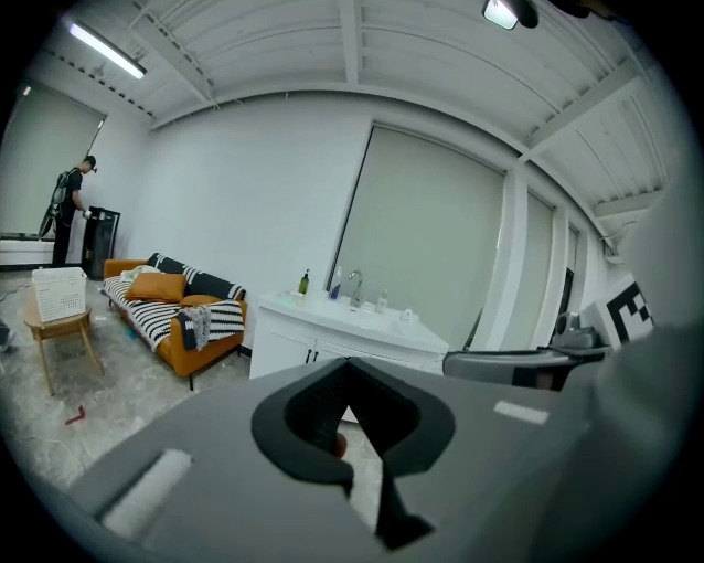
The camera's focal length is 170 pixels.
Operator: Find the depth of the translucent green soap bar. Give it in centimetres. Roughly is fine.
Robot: no translucent green soap bar in view
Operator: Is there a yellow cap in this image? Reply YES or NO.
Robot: NO
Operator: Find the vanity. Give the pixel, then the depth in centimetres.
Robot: 363,325, 83 centimetres
